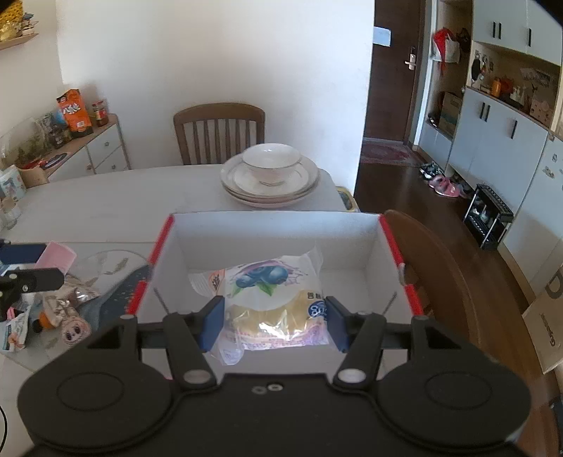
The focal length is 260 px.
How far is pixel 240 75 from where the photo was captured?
1020 millimetres

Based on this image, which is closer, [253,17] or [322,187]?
[322,187]

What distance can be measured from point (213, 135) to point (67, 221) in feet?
2.817

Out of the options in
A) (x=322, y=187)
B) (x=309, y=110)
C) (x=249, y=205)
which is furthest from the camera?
(x=309, y=110)

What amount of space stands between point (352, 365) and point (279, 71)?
123.8 centimetres

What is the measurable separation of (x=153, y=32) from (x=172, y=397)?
1381 mm

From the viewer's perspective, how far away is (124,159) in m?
1.244

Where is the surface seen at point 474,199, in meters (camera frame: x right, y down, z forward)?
(1.487, -0.310, 1.536)

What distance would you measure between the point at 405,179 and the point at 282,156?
2051 millimetres

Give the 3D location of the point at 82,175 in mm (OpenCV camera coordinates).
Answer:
(-852, -287, 896)

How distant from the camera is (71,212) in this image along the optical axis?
1.728 ft

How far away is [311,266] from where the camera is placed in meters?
0.154

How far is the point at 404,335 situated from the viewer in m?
0.082

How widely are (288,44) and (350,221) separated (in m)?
1.026

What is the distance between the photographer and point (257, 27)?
2.820 feet

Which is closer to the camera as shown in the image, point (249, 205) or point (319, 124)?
point (249, 205)

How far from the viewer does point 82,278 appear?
374mm

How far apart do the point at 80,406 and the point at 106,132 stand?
1404 mm

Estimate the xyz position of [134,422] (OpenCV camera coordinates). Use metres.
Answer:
(-0.028, 0.036, 0.037)

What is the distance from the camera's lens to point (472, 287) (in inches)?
49.09

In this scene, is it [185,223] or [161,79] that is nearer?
[185,223]

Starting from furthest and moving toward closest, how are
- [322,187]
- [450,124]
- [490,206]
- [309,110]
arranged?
[450,124] > [490,206] > [309,110] > [322,187]

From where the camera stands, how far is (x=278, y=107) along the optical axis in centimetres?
112.8
